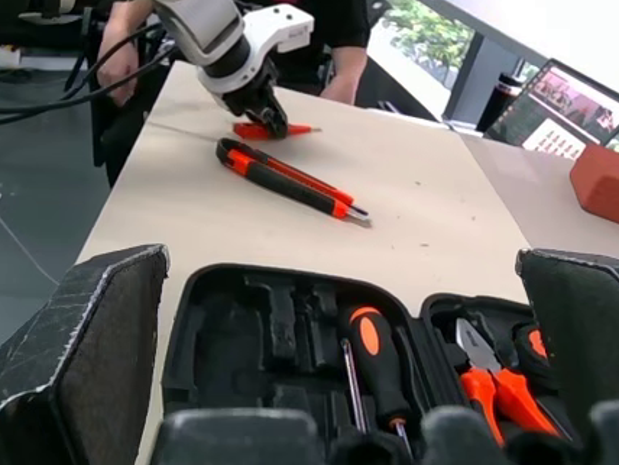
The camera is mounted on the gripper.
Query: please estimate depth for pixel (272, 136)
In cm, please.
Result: approximately 59.3 centimeters
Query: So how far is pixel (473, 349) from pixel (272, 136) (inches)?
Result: approximately 12.9 inches
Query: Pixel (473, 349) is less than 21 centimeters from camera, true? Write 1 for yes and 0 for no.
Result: 0
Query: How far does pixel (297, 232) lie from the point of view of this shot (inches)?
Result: approximately 18.0 inches
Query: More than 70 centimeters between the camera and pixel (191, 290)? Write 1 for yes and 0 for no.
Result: 0
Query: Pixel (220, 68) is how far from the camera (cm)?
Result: approximately 50.5 centimeters
